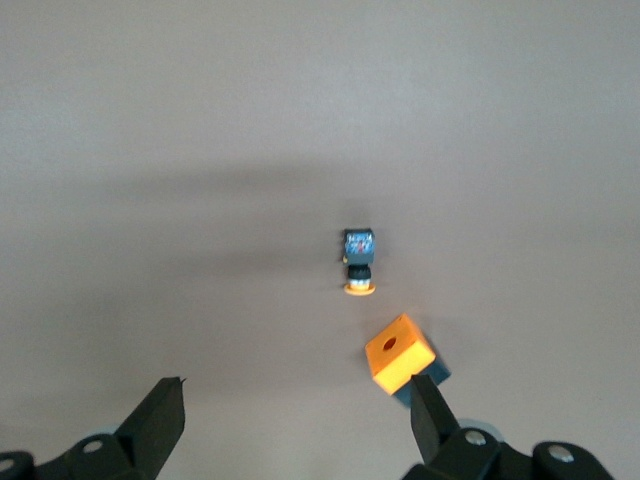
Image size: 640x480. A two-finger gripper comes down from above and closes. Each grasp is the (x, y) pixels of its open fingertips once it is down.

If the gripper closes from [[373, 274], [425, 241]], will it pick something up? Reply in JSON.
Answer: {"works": false, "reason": "finger_hits_object"}

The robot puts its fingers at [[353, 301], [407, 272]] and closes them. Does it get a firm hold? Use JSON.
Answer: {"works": false, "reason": "slips"}

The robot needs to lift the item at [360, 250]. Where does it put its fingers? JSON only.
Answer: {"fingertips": [[335, 259], [378, 257]]}

